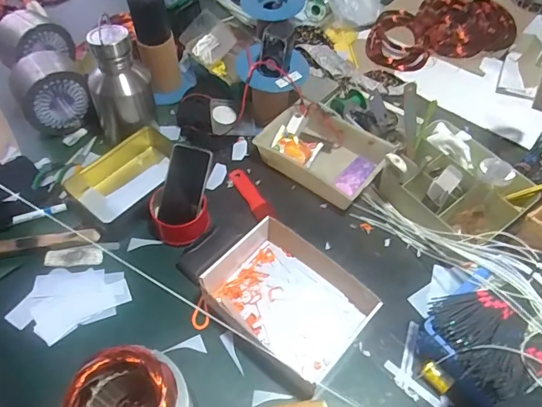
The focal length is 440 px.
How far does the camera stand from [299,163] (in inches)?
36.54

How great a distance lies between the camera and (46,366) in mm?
698

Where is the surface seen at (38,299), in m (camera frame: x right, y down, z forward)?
(-0.405, 0.167, 0.758)

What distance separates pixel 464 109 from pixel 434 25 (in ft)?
1.106

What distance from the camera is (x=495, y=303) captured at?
0.683 meters

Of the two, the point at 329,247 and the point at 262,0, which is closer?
the point at 329,247

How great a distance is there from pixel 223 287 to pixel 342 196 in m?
0.308

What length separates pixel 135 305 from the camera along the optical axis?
76.7 centimetres

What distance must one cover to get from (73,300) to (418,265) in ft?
2.042

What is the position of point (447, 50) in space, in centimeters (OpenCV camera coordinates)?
(47.4, -41.2, 121.2)

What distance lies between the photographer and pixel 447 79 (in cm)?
115.8

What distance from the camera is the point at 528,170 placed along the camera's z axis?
96.9 centimetres

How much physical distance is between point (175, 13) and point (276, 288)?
0.778 meters

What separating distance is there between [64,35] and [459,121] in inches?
37.74

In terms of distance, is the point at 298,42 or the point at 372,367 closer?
the point at 372,367

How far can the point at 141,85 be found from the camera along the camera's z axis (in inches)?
35.75

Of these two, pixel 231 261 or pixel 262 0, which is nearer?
pixel 231 261

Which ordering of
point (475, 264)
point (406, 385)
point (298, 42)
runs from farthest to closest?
1. point (298, 42)
2. point (475, 264)
3. point (406, 385)

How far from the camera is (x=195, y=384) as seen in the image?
0.706 meters

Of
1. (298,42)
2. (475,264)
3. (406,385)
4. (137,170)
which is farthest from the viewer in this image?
(298,42)

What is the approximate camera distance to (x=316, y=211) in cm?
90.9

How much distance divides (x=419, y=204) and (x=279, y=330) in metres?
0.359

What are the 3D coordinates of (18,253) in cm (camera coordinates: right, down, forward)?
(-46.3, 9.2, 80.0)
